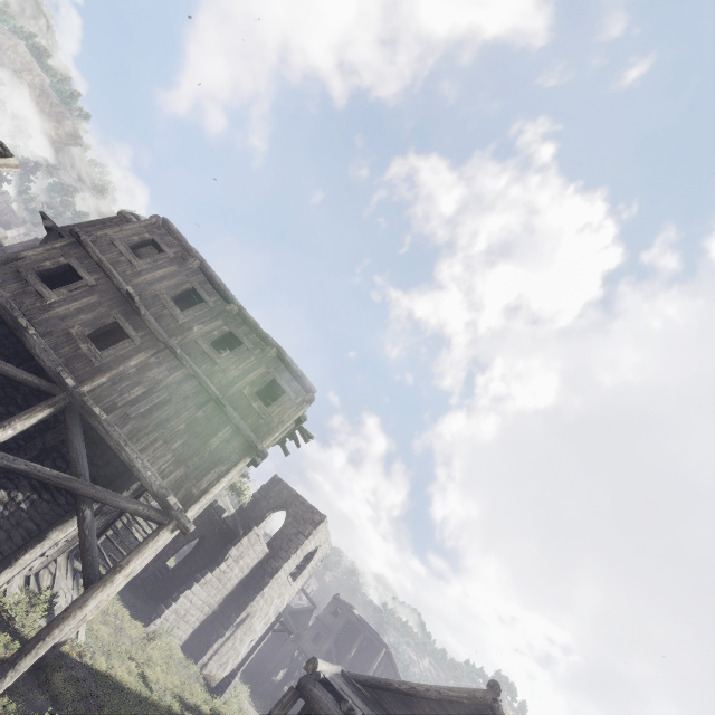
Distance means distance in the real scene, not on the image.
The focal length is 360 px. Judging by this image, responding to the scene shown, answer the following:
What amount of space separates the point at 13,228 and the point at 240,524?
6004cm

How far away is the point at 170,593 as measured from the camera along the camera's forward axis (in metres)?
23.7

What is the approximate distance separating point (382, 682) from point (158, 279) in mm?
15972

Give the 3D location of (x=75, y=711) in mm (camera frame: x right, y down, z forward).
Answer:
(-7225, 9056, 9156)

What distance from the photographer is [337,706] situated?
34.8 feet

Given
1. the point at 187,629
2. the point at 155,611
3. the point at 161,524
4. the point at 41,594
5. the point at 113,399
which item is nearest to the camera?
the point at 161,524

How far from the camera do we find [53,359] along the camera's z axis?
33.1 ft

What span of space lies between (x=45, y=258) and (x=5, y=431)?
214 inches

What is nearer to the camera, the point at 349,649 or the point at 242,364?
the point at 242,364

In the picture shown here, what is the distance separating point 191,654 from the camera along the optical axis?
2164 cm

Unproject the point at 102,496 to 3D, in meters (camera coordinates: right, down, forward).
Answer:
(-6.72, 3.66, 9.41)

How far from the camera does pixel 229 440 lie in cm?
1141

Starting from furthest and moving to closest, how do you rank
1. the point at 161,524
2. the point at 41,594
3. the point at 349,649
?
the point at 349,649 → the point at 41,594 → the point at 161,524

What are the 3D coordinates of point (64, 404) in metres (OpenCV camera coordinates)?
(-8.10, 1.31, 9.88)

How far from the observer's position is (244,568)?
23531mm

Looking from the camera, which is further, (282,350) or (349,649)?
(349,649)

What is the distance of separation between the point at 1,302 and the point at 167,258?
15.5 feet

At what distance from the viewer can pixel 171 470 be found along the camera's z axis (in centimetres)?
1041

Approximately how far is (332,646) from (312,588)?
2592cm

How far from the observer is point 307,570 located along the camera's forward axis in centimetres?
2911

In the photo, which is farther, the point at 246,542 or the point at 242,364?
the point at 246,542

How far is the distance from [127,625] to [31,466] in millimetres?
13473

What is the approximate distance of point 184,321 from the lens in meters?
12.4
